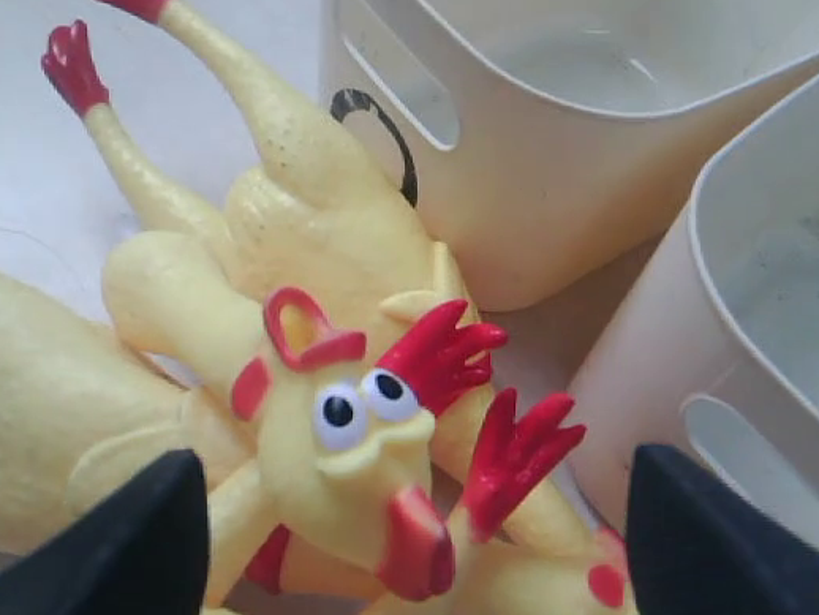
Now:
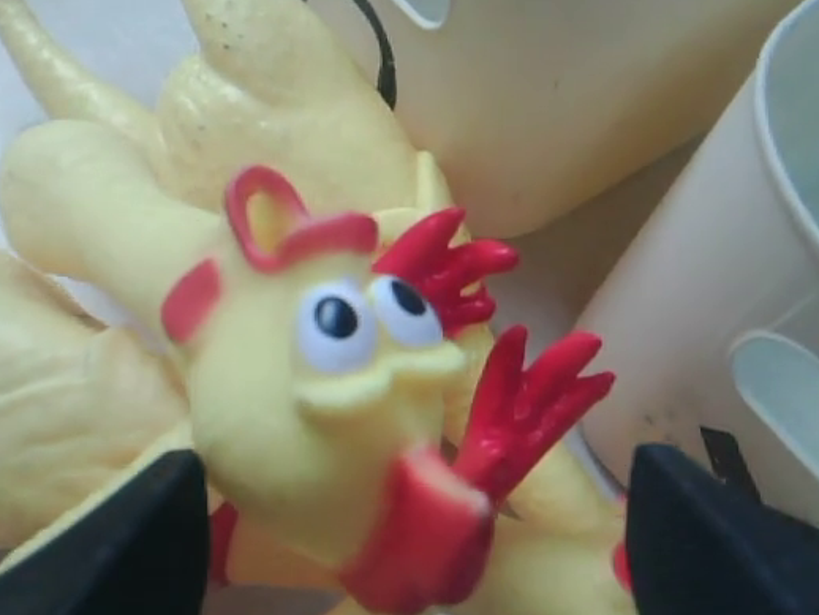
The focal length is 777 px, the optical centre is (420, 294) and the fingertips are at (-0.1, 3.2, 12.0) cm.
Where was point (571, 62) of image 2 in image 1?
[555, 179]
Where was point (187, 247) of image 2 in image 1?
[247, 336]
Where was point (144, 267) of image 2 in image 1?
[217, 353]
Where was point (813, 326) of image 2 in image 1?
[736, 391]
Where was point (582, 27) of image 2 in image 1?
[562, 156]
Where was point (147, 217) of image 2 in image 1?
[217, 312]
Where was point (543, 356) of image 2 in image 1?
[530, 412]
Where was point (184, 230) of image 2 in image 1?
[245, 321]
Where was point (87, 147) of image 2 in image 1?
[170, 256]
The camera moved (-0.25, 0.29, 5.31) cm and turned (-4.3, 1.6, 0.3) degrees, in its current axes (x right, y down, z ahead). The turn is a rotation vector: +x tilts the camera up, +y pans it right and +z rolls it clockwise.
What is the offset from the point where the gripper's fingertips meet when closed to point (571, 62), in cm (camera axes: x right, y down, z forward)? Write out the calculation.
In image 1: (555, 179)
Lens distortion: small
Without the rotation = (555, 179) rotated by (4.3, -1.6, -0.3) degrees = (534, 119)
Parallax in y = 119 - 62 = 57 px
Pixels from centre = 119 - 294 = -175 px
Depth = (focal length * move down - pixels from centre * move ahead) / parallax = (777 * 0.29 - (-175) * 5.31) / 57 = (225.33 - (-929.25)) / 57 = 1154.58 / 57 = 20.3 cm
Right of the camera = (x - centre x) * depth / focal length = (571 - 420) * 20.3 / 777 = 3.9 cm
Down from the camera = (y - centre y) * depth / focal length = (62 - 294) * 20.3 / 777 = -6.1 cm
Offset = (right, down, depth) - fingertips = (3.9, -6.1, 20.3) - (-0.1, 3.2, 12.0) = (4.0, -9.3, 8.3) cm
Is that point where the fingertips would close? no
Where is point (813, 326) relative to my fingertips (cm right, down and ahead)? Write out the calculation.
In image 1: (736, 391)
Lens distortion: small
Without the rotation = (736, 391) rotated by (4.3, -1.6, -0.3) degrees = (709, 330)
Parallax in x = 709 - 813 = -104 px
Pixels from centre = 709 - 420 = 289 px
Depth = (focal length * move right - pixels from centre * move ahead) / parallax = (777 * (-0.25) - 289 * 5.31) / (-104) = (-194.25 - 1534.59) / (-104) = -1728.84 / (-104) = 16.6 cm
Right of the camera = (x - centre x) * depth / focal length = (813 - 420) * 16.6 / 777 = 8.4 cm
Down from the camera = (y - centre y) * depth / focal length = (326 - 294) * 16.6 / 777 = 0.7 cm
Offset = (right, down, depth) - fingertips = (8.4, 0.7, 16.6) - (-0.1, 3.2, 12.0) = (8.5, -2.5, 4.6) cm
Is that point where the fingertips would close? no
